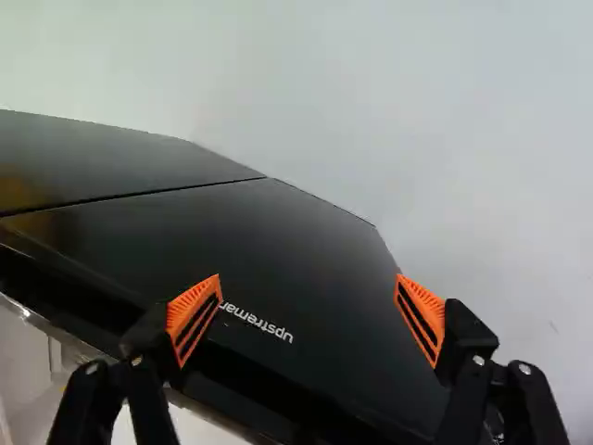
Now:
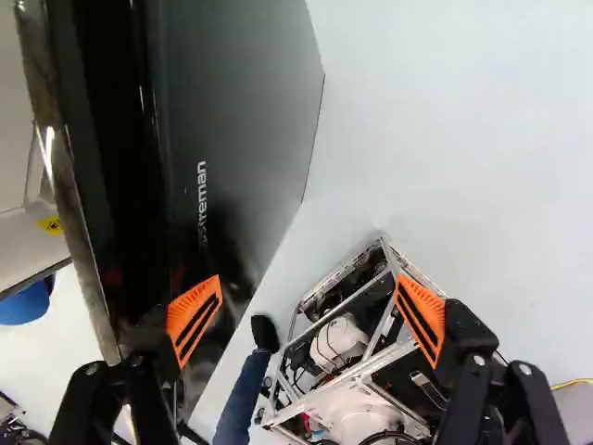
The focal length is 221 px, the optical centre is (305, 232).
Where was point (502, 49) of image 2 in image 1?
[411, 121]
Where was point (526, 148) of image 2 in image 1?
[470, 188]
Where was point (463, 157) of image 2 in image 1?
[414, 210]
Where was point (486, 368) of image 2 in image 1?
on the gripper
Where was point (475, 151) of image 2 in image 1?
[423, 203]
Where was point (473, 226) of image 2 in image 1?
[451, 266]
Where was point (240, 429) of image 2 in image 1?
out of view
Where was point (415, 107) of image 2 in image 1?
[356, 183]
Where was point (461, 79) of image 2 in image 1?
[386, 152]
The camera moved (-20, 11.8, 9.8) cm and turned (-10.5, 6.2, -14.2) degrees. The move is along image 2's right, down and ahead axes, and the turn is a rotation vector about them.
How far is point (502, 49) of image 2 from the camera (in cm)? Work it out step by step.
Match in image 1: (411, 121)
Lens distortion: too large to triangulate
Depth by eye ≈ 63.9 cm
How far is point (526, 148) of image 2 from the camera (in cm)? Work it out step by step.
Match in image 1: (470, 188)
Lens distortion: too large to triangulate
Depth by eye ≈ 73.2 cm
